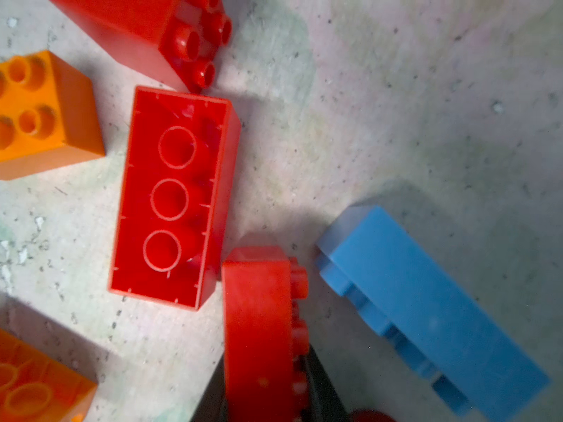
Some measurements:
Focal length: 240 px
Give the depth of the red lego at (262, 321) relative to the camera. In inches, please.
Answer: 2.5 inches.
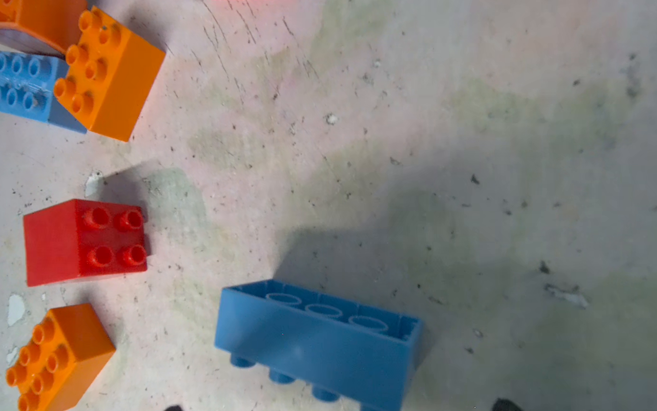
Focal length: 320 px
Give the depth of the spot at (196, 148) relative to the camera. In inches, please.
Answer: 6.2 inches.
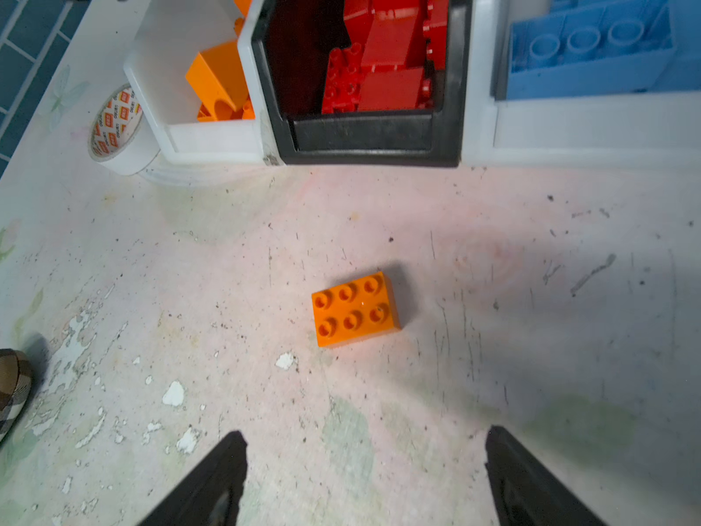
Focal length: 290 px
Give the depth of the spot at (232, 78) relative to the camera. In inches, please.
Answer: 9.2 inches.
